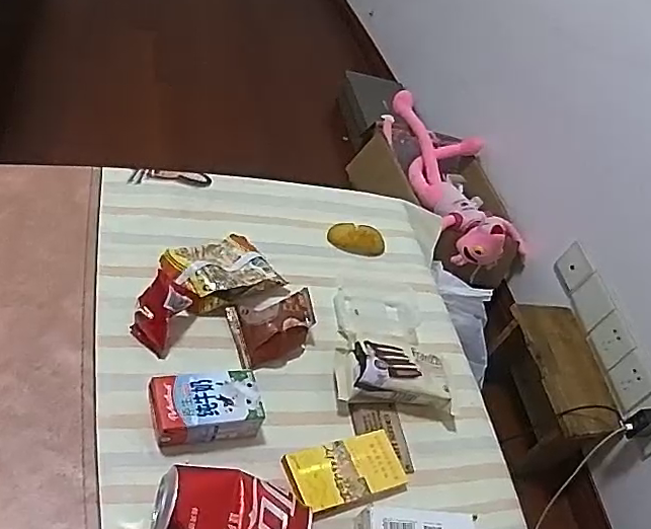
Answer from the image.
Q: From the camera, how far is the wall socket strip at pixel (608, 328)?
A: Roughly 108.3 cm.
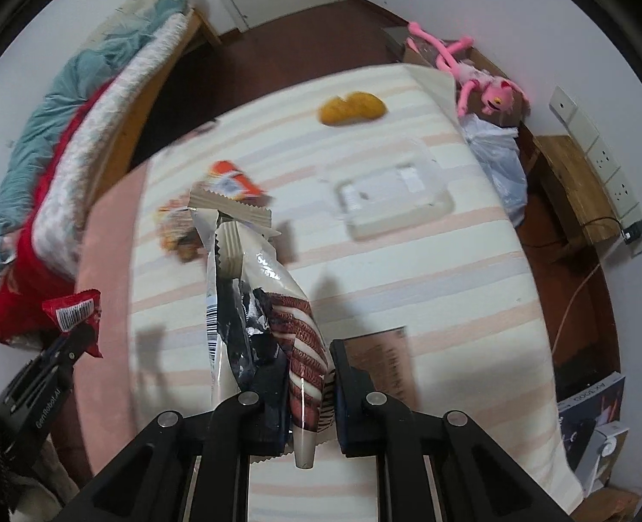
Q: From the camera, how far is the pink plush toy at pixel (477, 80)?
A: Roughly 48.8 cm.
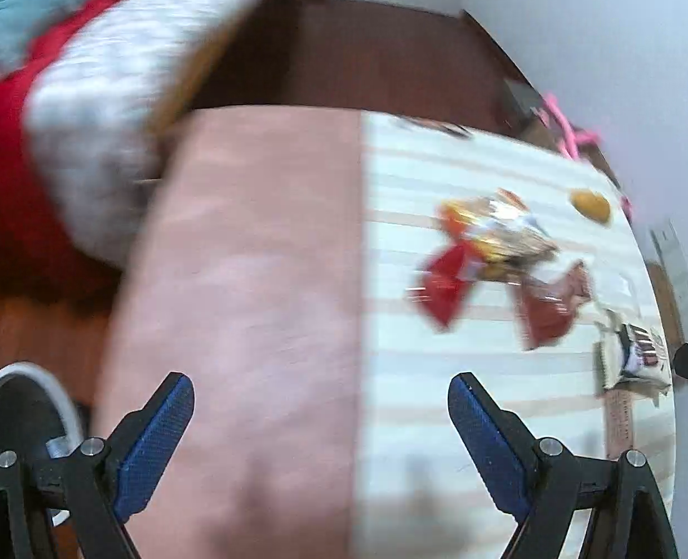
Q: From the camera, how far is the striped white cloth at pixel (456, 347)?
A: Roughly 25.2 cm.
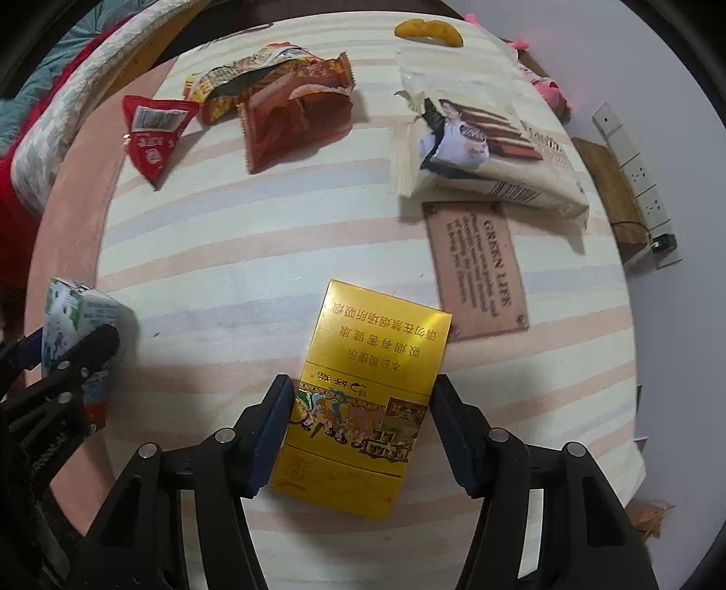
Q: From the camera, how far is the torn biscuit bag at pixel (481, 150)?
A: Roughly 11.4 cm.
